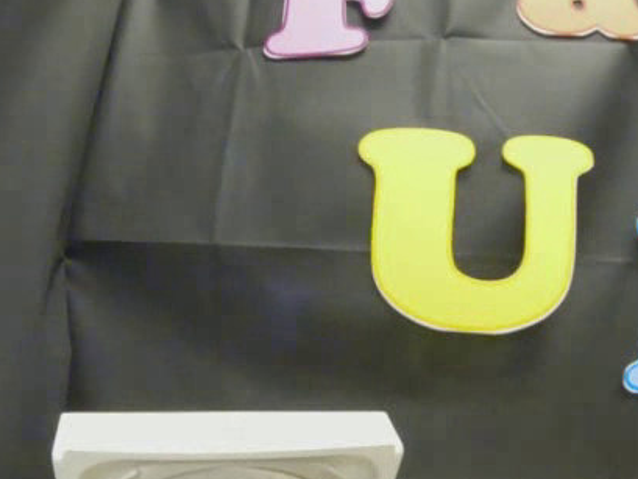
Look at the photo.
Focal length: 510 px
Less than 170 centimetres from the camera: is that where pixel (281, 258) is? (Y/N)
Y
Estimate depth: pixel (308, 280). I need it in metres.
0.772 metres
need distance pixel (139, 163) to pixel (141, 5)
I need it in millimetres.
505 millimetres
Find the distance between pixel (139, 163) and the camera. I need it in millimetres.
891 millimetres
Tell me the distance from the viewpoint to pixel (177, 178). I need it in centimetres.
86.7 centimetres
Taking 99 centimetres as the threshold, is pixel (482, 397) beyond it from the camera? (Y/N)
N
